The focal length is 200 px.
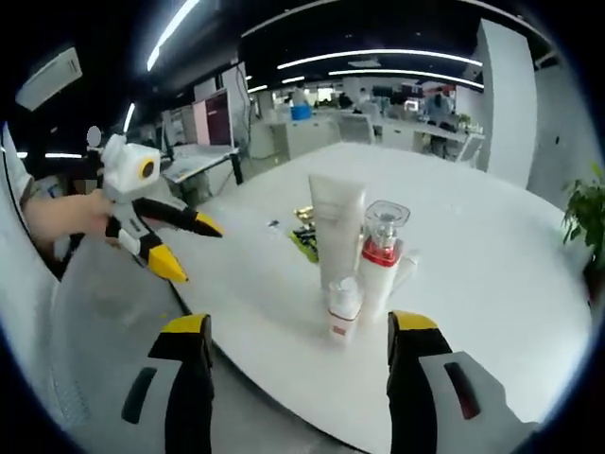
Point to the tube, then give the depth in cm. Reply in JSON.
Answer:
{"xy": [336, 227], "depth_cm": 20.6}

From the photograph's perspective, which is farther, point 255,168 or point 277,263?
point 255,168

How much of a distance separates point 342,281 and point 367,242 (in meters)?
0.047

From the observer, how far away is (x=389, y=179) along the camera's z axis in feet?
2.086

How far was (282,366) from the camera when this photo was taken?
209 mm

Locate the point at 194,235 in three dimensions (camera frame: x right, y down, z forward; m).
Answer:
(-0.281, 0.017, 0.487)

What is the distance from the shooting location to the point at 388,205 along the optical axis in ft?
0.580

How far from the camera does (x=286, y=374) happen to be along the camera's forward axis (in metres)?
0.200

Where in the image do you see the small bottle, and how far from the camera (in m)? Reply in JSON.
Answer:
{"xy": [343, 307], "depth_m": 0.172}

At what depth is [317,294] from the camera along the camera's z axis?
11.82 inches

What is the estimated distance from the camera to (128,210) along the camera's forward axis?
178 millimetres

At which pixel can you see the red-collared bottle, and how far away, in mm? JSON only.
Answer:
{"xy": [381, 260], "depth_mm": 177}

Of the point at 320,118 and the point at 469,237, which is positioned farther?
the point at 320,118

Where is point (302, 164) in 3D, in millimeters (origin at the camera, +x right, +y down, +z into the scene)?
(17, -288, 865)

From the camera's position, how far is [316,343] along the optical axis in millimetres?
232

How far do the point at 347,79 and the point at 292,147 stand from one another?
297.6 centimetres

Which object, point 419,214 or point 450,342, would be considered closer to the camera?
point 450,342

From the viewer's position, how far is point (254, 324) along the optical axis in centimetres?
26.6

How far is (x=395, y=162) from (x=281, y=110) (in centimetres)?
305.1

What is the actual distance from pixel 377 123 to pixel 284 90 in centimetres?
356.6
